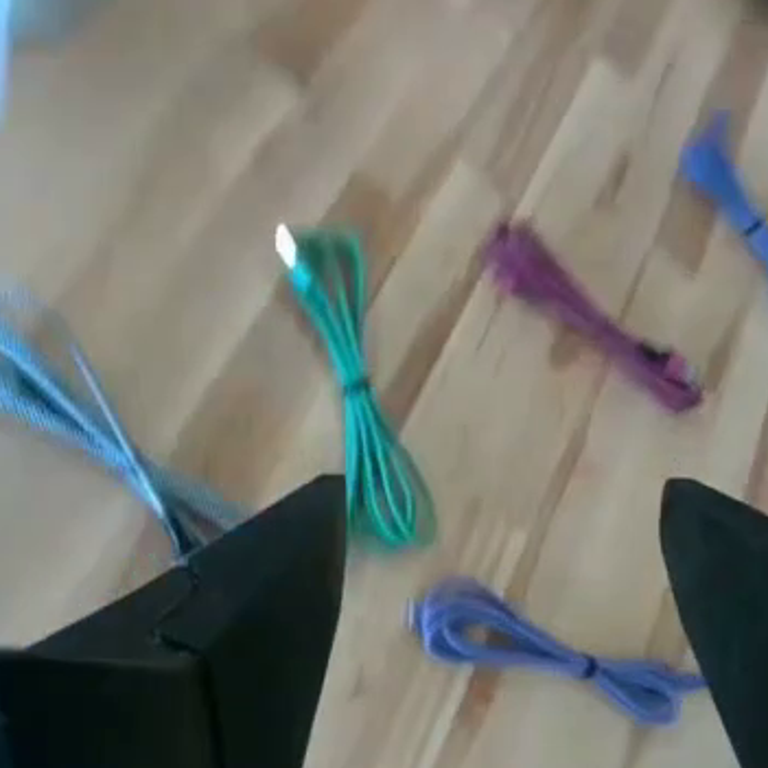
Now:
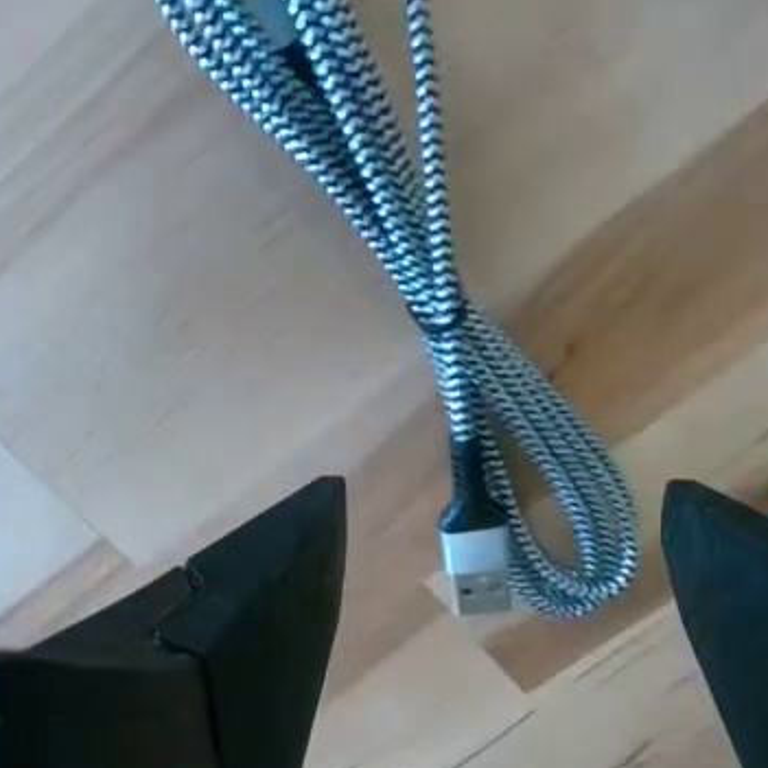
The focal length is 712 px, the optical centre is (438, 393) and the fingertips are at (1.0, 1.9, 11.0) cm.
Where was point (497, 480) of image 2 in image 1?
[193, 531]
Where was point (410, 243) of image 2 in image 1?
[106, 433]
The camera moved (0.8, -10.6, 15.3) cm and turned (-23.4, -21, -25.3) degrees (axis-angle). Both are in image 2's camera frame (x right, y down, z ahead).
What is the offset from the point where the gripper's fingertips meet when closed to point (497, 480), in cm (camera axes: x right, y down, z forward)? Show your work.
Same point in image 1: (193, 531)
Lens distortion: small
With the camera's turn undone = (193, 531) rotated by (23.4, 21, 25.3) degrees = (486, 184)
Parallax in y = 184 - 480 = -296 px
Pixels from centre = 184 - 393 = -209 px
Depth = (focal length * move down - pixels from centre * move ahead) / parallax = (712 * (-10.6) - (-209) * 15.3) / (-296) = (-7547.2 - (-3197.7)) / (-296) = -4349.5 / (-296) = 14.7 cm
Right of the camera = (x - centre x) * depth / focal length = (497 - 438) * 14.7 / 712 = 1.2 cm
Down from the camera = (y - centre y) * depth / focal length = (480 - 393) * 14.7 / 712 = 1.8 cm
Offset = (right, down, depth) - fingertips = (1.2, 1.8, 14.7) - (1.0, 1.9, 11.0) = (0.2, -0.1, 3.7) cm
Between the fingers? no
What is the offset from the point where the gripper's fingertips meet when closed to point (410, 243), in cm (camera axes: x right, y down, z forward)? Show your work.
Same point in image 1: (106, 433)
Lens distortion: small
With the camera's turn undone = (106, 433) rotated by (23.4, 21, 25.3) degrees = (447, 55)
Parallax in y = 55 - 243 = -188 px
Pixels from centre = 55 - 393 = -338 px
Depth = (focal length * move down - pixels from centre * move ahead) / parallax = (712 * (-10.6) - (-338) * 15.3) / (-188) = (-7547.2 - (-5171.4)) / (-188) = -2375.8 / (-188) = 12.6 cm
Right of the camera = (x - centre x) * depth / focal length = (410 - 438) * 12.6 / 712 = -0.5 cm
Down from the camera = (y - centre y) * depth / focal length = (243 - 393) * 12.6 / 712 = -2.7 cm
Offset = (right, down, depth) - fingertips = (-0.5, -2.7, 12.6) - (1.0, 1.9, 11.0) = (-1.5, -4.6, 1.6) cm
Between the fingers? no
